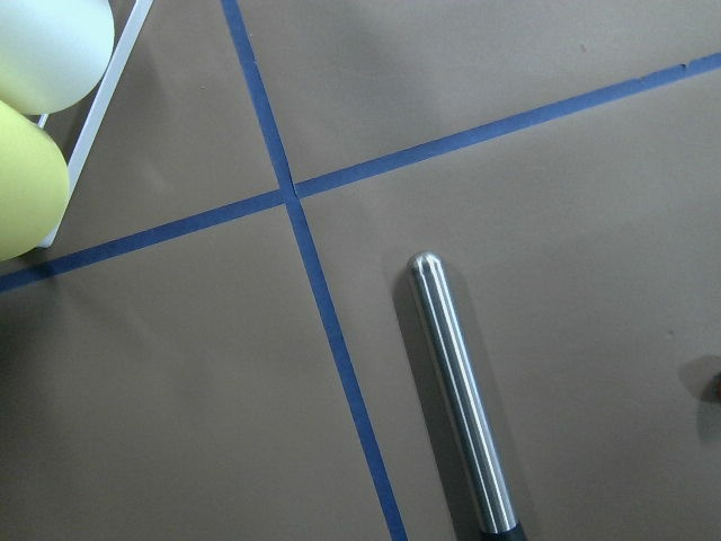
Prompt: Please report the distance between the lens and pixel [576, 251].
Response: About 33.4cm.

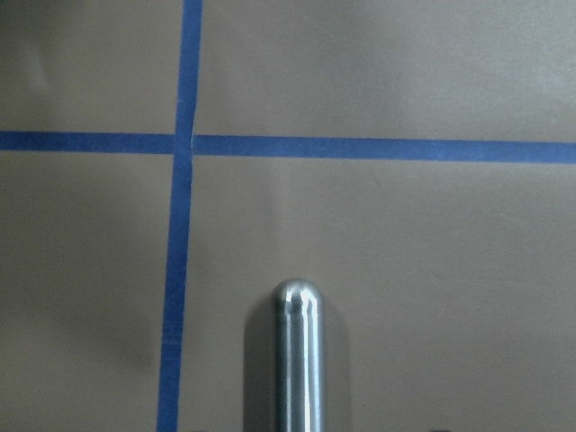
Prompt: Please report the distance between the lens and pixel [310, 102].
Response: About 19.7cm.

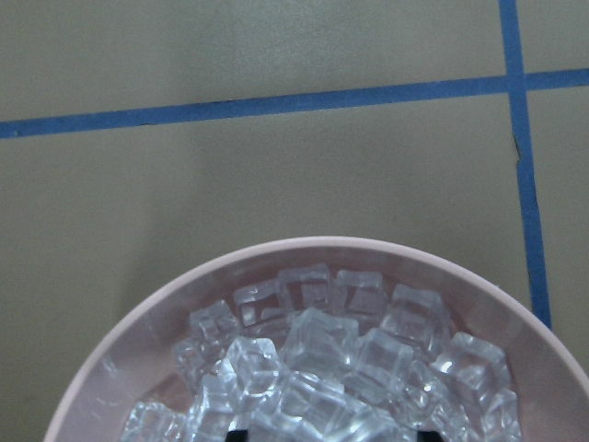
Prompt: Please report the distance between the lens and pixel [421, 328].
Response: About 18.3cm.

